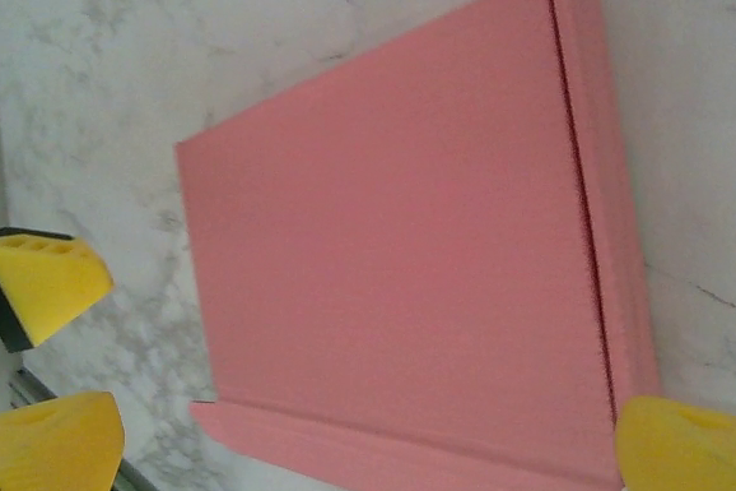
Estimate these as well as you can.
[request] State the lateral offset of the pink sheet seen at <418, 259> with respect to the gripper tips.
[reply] 1.5 centimetres right
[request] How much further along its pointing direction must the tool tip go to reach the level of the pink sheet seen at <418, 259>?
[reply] approx. 7.1 centimetres
